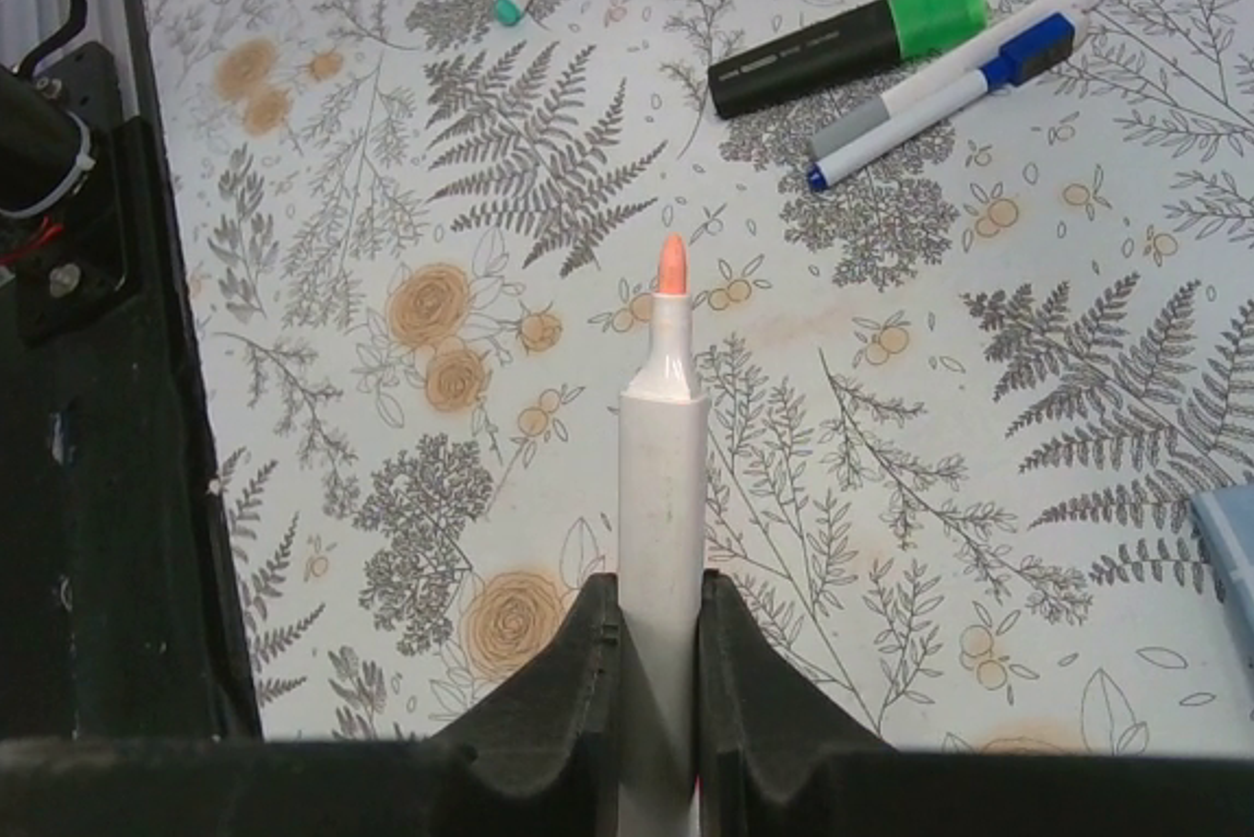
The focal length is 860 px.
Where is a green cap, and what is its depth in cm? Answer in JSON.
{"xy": [938, 16], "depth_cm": 31.3}
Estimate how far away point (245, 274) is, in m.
0.40
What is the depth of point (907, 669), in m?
0.26
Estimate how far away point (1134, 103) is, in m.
0.29
